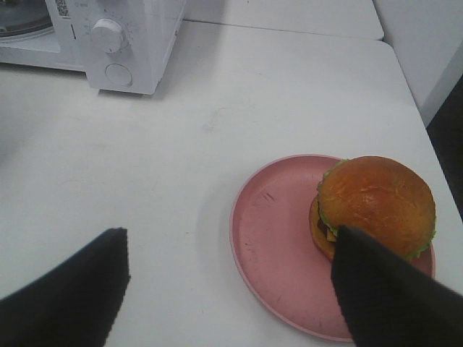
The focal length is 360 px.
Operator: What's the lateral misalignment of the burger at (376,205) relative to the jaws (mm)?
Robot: 133 right
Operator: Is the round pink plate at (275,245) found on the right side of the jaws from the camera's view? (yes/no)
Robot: yes
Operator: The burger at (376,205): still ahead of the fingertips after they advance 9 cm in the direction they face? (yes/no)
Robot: yes
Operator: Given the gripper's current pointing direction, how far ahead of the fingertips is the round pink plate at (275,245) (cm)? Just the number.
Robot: 22.9
